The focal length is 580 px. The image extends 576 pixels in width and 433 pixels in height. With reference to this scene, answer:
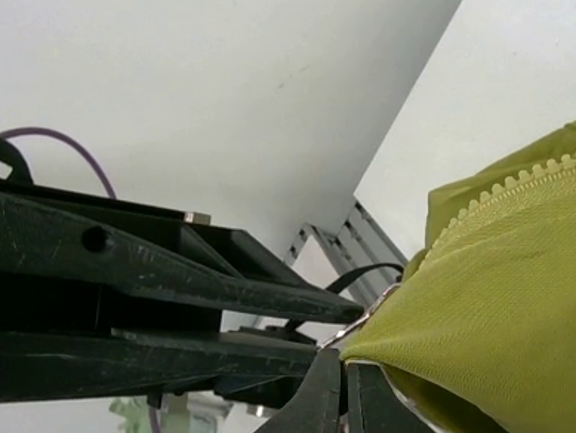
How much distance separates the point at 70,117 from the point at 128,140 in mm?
70

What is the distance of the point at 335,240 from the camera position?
822mm

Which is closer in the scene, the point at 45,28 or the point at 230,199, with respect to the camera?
the point at 45,28

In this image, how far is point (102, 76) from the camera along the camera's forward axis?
2.437ft

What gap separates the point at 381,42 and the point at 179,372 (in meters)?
0.702

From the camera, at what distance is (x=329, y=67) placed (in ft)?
2.627

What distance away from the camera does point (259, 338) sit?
0.185 metres

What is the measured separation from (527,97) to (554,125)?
0.190ft

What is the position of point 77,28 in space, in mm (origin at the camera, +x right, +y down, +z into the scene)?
(-236, -211, 716)

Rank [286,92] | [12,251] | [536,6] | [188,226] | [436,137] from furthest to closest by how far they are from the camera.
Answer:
[286,92] → [436,137] → [536,6] → [188,226] → [12,251]

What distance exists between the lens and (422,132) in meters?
0.687

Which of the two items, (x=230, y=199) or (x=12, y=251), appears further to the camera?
(x=230, y=199)

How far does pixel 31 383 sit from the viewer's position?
6.90 inches

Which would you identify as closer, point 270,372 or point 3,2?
point 270,372

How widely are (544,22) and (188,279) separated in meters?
0.520

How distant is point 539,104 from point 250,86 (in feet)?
1.267

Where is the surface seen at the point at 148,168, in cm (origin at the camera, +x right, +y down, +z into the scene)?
(-18.0, -6.1, 80.0)

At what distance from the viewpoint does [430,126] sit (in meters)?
0.678

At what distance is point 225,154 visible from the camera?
817 mm

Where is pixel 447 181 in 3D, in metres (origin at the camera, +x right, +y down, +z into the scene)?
(0.170, -0.037, 0.611)

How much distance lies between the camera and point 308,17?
768 millimetres

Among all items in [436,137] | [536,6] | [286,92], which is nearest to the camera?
[536,6]

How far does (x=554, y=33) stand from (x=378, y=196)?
10.82 inches
